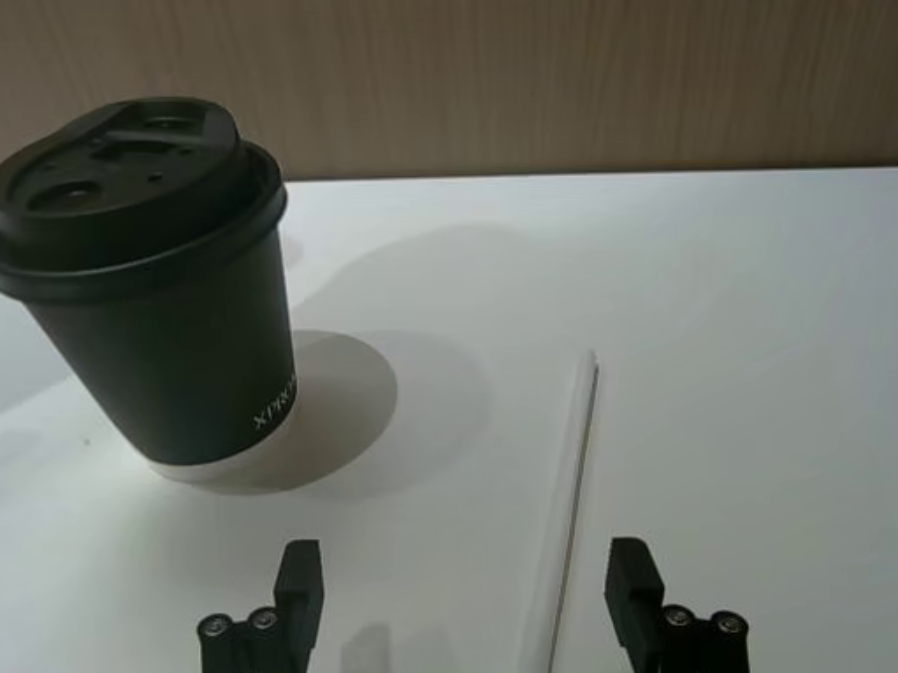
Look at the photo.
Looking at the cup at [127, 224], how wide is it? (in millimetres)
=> I'd say 115 mm.
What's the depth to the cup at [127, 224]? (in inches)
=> Around 7.0 in.
